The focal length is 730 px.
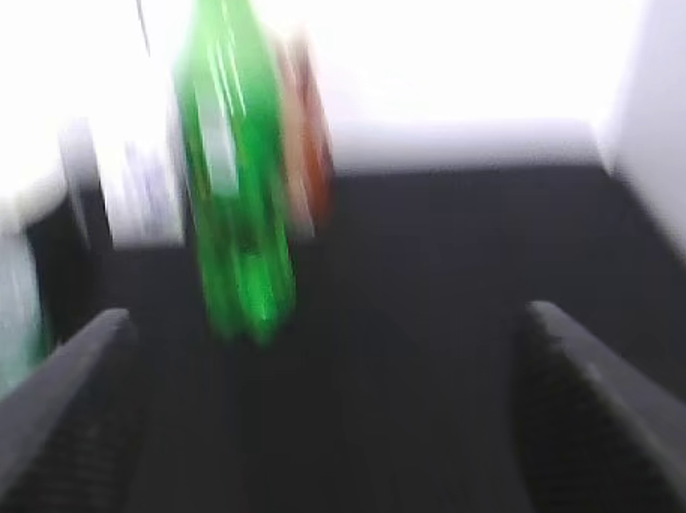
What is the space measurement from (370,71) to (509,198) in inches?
7.52

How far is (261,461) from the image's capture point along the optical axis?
475mm

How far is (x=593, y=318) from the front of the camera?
0.573 metres

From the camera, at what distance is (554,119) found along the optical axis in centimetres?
78.3

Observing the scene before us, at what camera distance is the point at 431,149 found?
803 mm

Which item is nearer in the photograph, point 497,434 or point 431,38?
point 497,434

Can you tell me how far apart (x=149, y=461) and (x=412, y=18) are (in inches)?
18.55

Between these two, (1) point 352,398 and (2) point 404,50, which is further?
(2) point 404,50

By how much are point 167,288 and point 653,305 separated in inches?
15.43

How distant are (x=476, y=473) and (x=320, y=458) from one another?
0.096m

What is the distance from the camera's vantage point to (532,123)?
783 mm

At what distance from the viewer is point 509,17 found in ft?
2.345

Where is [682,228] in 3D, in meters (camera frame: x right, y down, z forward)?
(0.308, -0.026, 0.675)

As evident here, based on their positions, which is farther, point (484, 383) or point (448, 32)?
point (448, 32)

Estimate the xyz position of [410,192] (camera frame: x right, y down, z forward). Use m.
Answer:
(0.068, -0.064, 0.736)

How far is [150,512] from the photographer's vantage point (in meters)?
0.451

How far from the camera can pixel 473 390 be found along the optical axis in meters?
0.514

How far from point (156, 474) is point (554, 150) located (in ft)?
1.763

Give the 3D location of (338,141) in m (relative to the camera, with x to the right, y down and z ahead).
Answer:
(-0.005, -0.124, 0.788)

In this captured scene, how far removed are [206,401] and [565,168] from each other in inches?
17.71

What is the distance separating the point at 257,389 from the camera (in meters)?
0.525
